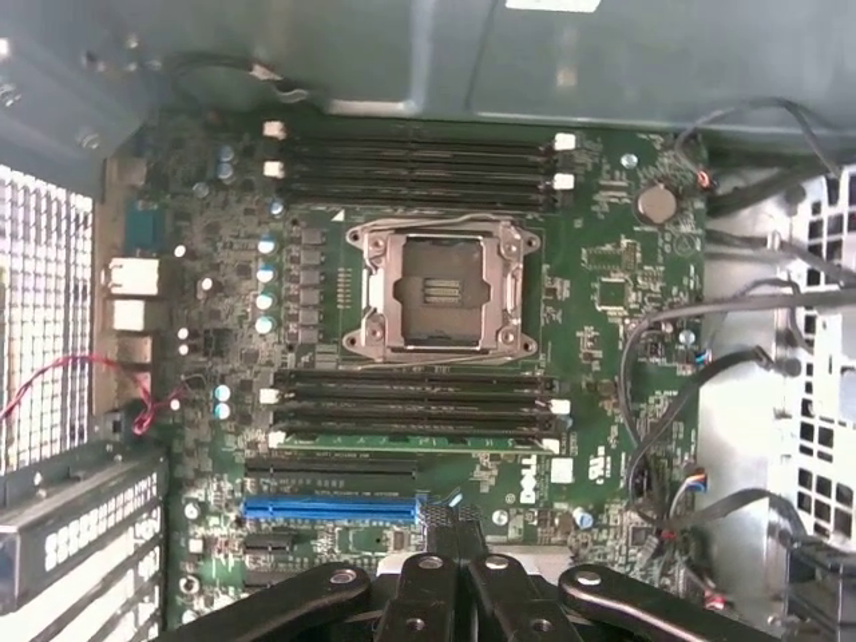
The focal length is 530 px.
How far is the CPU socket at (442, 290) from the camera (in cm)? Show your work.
True size ~ 8.4 cm
Edges: (363, 290), (520, 290)
Apparent size = 520 - 363 = 157 px
Depth = focal length * true size / apparent size = 530 * 8.4 / 157 = 28.4 cm
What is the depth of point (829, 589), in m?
0.24
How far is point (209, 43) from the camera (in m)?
0.22
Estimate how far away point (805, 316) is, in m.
0.30
